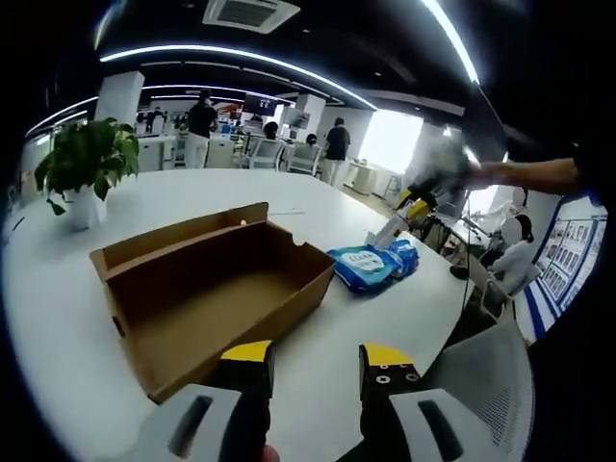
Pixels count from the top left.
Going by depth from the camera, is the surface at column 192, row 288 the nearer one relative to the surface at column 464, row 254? yes
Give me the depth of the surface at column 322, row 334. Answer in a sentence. The camera is 29.3cm from the surface at column 322, row 334.
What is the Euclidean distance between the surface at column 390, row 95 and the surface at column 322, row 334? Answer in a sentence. I'd say 476.2cm.
